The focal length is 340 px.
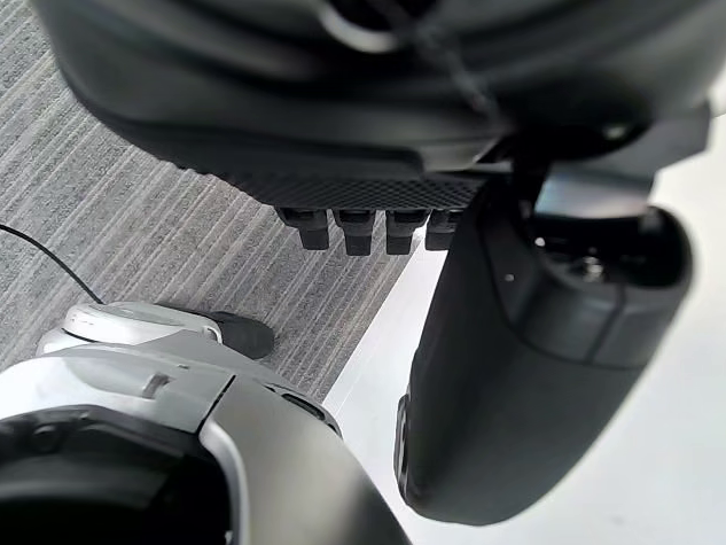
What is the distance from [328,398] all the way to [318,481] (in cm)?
61.7

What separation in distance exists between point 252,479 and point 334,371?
0.638 m

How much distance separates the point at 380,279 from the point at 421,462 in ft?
2.070

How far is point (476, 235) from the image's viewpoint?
0.172 feet

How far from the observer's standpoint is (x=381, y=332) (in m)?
0.609

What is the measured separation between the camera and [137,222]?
0.566 meters

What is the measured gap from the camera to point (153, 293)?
0.567m

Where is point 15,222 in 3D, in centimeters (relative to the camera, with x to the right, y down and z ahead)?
(-50.5, -7.3, 51.7)

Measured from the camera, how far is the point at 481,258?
0.051 metres

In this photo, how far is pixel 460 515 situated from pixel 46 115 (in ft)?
2.414

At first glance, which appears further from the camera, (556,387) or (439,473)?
(439,473)

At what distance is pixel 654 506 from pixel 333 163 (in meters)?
0.223

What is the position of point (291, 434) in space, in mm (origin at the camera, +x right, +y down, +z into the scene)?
(-12, 28, 59)

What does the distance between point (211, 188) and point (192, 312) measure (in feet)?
0.696

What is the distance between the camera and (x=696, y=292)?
20.0 centimetres

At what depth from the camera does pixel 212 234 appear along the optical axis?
1.972ft

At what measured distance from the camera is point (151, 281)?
56.7 centimetres

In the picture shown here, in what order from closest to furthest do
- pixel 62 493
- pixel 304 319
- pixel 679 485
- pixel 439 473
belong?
1. pixel 62 493
2. pixel 439 473
3. pixel 679 485
4. pixel 304 319

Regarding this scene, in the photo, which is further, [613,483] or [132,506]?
[613,483]

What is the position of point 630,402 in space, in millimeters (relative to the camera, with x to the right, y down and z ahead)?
(159, 77, 193)

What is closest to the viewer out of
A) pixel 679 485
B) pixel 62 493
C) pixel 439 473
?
pixel 62 493

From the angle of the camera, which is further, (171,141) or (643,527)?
(643,527)

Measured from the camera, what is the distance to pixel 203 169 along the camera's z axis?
0.064 metres
